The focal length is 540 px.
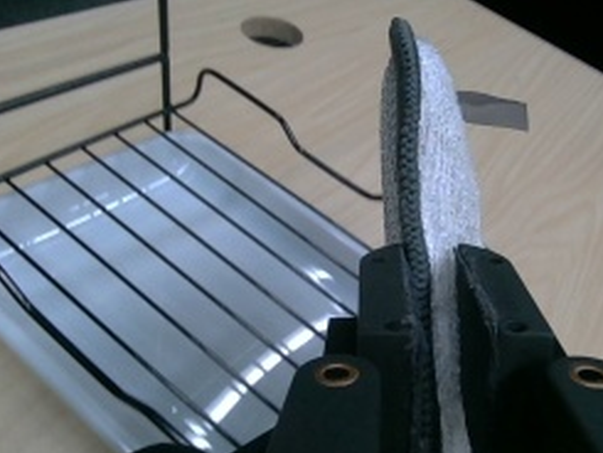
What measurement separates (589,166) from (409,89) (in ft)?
1.099

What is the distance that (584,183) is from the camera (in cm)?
37.9

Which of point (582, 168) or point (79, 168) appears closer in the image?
point (79, 168)

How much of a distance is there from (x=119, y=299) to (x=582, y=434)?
22.4 centimetres

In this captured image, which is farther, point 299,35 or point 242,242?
point 299,35

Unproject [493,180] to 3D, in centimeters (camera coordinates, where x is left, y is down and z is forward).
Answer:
(-13.4, -3.2, 36.1)

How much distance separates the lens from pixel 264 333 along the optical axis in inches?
9.72

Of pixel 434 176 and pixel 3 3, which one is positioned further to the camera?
pixel 3 3

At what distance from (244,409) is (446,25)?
17.10 inches

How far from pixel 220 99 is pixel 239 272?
0.496 feet

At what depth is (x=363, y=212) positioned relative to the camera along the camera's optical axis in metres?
0.318

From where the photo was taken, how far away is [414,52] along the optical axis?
138mm

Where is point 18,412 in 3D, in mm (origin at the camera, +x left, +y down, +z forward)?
(105, 70, 214)

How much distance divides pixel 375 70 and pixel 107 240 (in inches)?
10.28

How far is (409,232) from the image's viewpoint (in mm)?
107

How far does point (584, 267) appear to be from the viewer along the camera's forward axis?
31.6 centimetres

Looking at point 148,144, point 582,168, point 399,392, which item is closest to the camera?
point 399,392

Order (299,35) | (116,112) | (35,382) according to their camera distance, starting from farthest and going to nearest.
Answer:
1. (299,35)
2. (116,112)
3. (35,382)

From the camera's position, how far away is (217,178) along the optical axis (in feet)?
0.987

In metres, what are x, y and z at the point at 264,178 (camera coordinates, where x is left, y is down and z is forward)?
(0.019, -0.026, 0.298)

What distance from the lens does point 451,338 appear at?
9.3 centimetres

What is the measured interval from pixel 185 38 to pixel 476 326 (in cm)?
38.4

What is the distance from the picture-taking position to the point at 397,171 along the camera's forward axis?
0.119m
